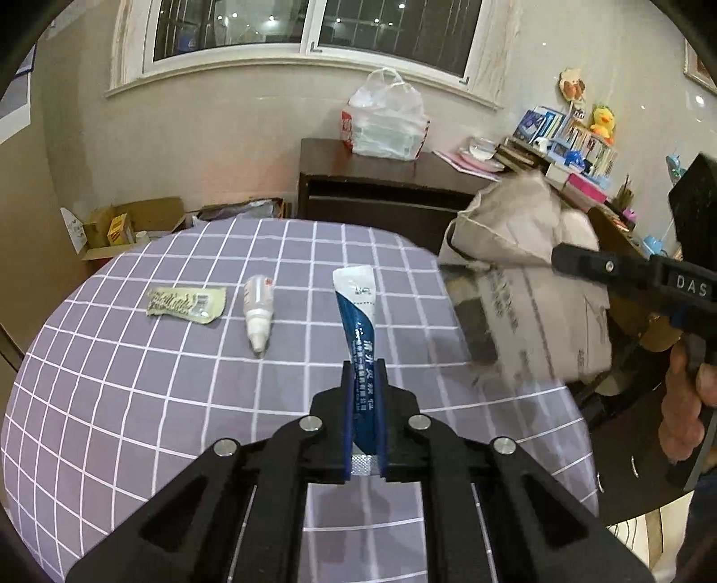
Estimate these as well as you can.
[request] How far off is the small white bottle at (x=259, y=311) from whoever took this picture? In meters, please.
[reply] 0.194 m
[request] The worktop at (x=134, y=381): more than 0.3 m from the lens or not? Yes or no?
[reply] no
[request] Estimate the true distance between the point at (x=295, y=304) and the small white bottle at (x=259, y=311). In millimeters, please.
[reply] 42 mm
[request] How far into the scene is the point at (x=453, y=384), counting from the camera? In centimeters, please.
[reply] 20.1 cm
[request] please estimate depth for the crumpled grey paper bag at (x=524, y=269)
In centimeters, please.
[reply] 15.1 cm
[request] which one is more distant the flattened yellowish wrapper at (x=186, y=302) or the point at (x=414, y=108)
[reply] the point at (x=414, y=108)
